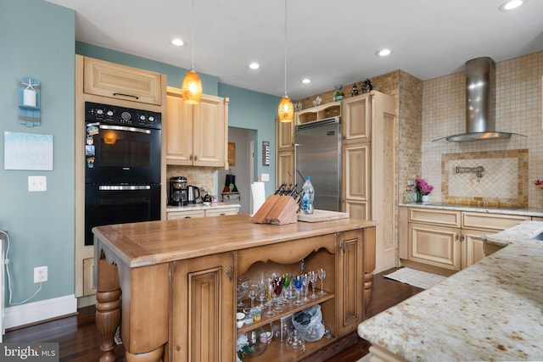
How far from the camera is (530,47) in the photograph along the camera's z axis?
315cm

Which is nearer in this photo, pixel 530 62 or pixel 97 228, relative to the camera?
pixel 97 228

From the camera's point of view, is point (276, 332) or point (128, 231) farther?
point (276, 332)

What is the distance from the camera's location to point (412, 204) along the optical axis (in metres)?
3.82

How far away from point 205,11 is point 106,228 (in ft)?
6.65

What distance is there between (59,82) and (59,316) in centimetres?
203

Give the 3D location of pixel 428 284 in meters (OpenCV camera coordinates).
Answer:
(1.80, 1.19, 3.25)

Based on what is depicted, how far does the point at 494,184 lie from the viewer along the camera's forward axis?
11.8 ft

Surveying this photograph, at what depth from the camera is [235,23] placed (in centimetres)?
274

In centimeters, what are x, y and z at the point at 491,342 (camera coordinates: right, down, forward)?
(42, 31, 54)

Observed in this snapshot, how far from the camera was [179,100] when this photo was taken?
136 inches

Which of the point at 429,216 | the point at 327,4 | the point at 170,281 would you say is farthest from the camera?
the point at 429,216

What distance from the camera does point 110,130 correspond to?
107 inches

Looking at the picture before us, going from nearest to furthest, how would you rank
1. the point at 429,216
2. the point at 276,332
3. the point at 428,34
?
1. the point at 276,332
2. the point at 428,34
3. the point at 429,216

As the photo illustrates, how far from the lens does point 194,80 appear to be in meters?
2.07

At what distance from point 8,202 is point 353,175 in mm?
3600

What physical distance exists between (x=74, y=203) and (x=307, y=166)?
3047 mm

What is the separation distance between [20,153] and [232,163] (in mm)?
4241

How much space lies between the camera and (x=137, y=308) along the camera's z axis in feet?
3.59

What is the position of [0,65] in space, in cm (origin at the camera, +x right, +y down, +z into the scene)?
(-213, -91, 222)

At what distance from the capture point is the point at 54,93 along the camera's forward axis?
8.01 feet

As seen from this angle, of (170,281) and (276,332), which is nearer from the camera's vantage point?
(170,281)

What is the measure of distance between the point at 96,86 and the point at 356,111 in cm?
302
